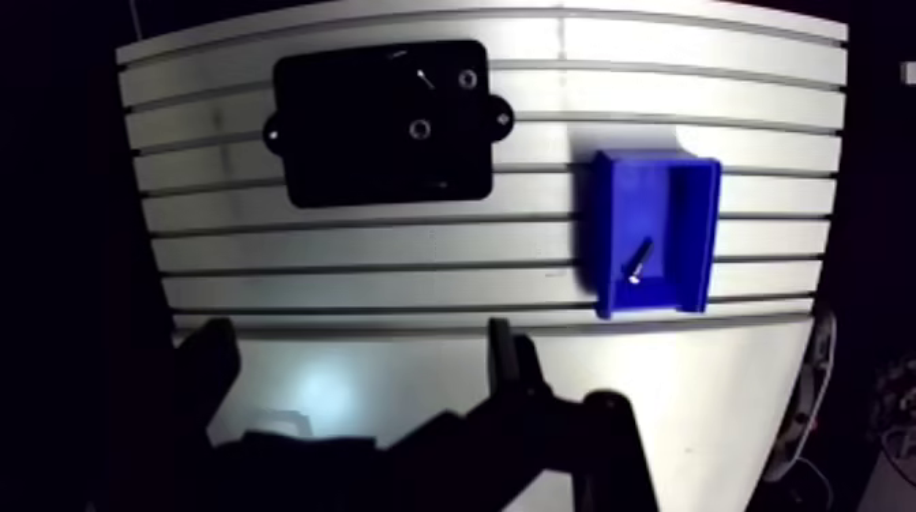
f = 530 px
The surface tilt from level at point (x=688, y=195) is 82 deg.
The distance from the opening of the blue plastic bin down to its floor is 7 centimetres.
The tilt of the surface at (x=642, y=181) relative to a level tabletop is 1 deg.
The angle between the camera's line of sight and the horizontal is 68 deg.
